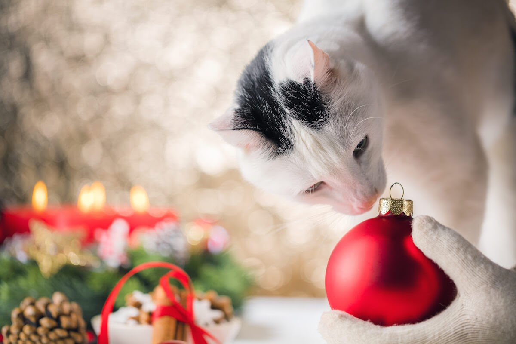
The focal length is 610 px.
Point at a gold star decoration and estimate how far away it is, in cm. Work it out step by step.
Location: (56, 248)
Opposite edges: (30, 240), (98, 263)
Size in the image = sqrt((98 - 30)^2 + (263 - 240)^2) = 72 px
Real size: about 7.1 cm
Distance from the camera = focal length * real size / size in the image = 610 * 7.1 / 72 = 60.2 cm
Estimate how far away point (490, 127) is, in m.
0.605
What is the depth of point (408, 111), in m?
0.523
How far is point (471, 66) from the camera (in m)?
0.550
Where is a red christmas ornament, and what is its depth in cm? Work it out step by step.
Location: (386, 271)
Opposite edges: (350, 230), (428, 318)
Size in the image = sqrt((428 - 350)^2 + (318 - 230)^2) = 118 px
Real size: about 7.2 cm
Distance from the camera = focal length * real size / size in the image = 610 * 7.2 / 118 = 37.2 cm
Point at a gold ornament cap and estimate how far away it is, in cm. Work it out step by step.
Location: (395, 204)
Opposite edges: (378, 202), (412, 204)
Size in the image = sqrt((412 - 378)^2 + (204 - 202)^2) = 34 px
Real size: about 2.3 cm
Distance from the camera = focal length * real size / size in the image = 610 * 2.3 / 34 = 41.3 cm
